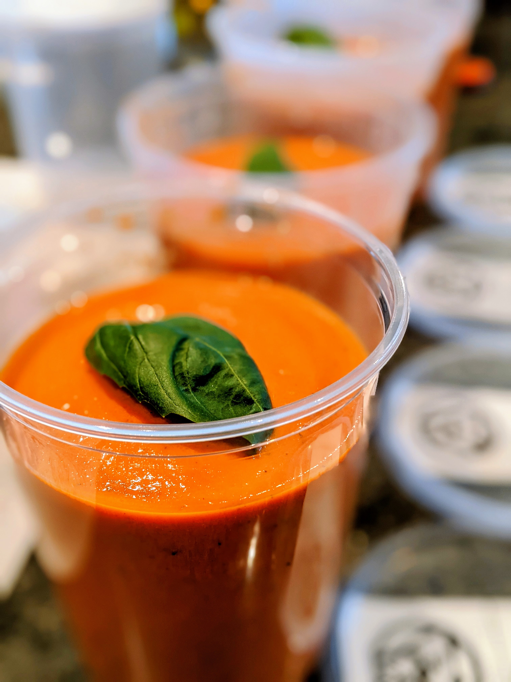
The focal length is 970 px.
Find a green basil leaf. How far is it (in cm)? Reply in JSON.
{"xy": [182, 369], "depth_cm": 25.1}
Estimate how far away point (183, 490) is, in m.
0.246
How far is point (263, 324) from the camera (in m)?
0.292
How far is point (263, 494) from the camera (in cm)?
24.8
